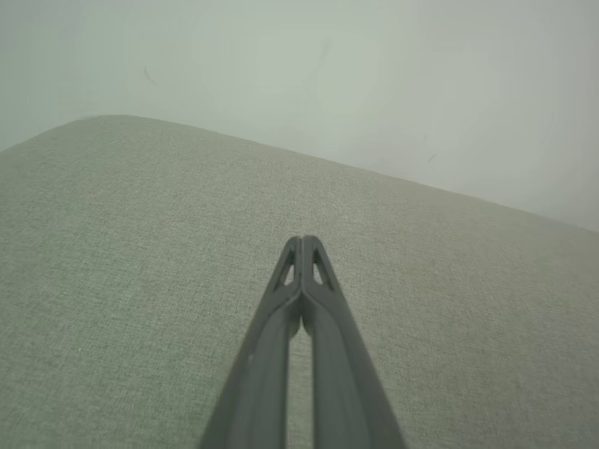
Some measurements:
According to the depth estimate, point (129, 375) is 16 cm from the camera.
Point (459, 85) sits 57 cm from the camera.
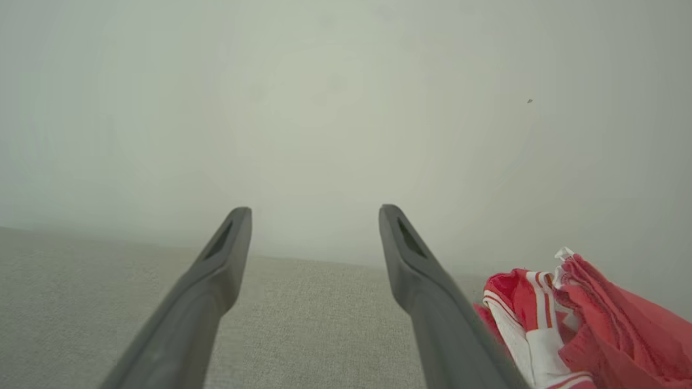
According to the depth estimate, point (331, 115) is 49 cm from the camera.
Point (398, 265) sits 9 cm from the camera.
